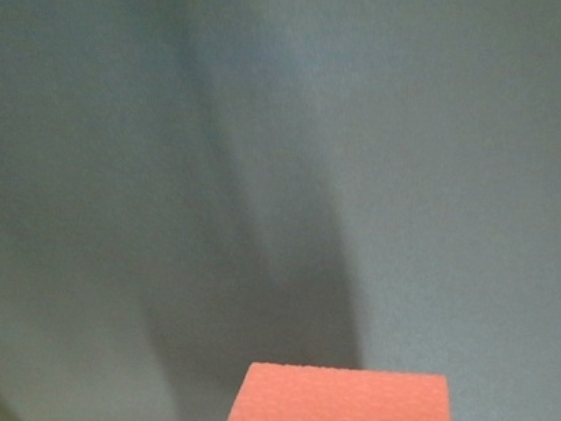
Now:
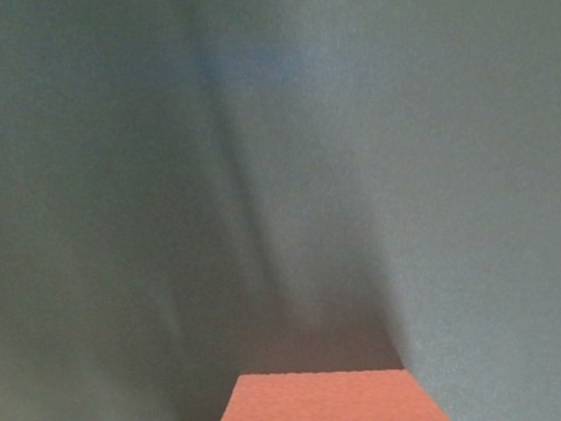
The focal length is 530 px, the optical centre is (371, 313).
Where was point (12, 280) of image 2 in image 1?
[70, 301]
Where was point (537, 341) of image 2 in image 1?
[494, 346]
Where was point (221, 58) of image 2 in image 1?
[236, 121]
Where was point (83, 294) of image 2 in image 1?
[126, 311]
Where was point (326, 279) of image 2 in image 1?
[321, 298]
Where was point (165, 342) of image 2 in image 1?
[191, 349]
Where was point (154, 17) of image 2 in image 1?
[182, 90]
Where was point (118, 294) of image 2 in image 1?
[153, 311]
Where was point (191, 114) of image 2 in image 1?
[212, 166]
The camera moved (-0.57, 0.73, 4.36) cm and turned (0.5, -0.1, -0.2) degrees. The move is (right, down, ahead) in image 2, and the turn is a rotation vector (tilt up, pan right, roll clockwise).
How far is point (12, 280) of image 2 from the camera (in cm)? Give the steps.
Same point in image 1: (70, 301)
Lens distortion: small
With the camera's turn undone = (70, 301) rotated by (-0.5, 0.1, 0.2) degrees = (71, 305)
Disparity in x = 71 - 12 = 59 px
Pixels from centre = 71 - 371 = -300 px
Depth = (focal length * move right - pixels from centre * move ahead) / disparity = (530 * (-0.57) - (-300) * 4.36) / 59 = (-302.1 - (-1308)) / 59 = 1005.9 / 59 = 17.0 cm
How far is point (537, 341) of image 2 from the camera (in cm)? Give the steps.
Same point in image 1: (494, 346)
Lens distortion: small
With the camera's turn undone = (494, 346) rotated by (-0.5, 0.1, 0.2) degrees = (495, 351)
Disparity in x = 495 - 537 = -42 px
Pixels from centre = 495 - 371 = 124 px
Depth = (focal length * move right - pixels from centre * move ahead) / disparity = (530 * (-0.57) - 124 * 4.36) / (-42) = (-302.1 - 540.64) / (-42) = -842.74 / (-42) = 20.1 cm
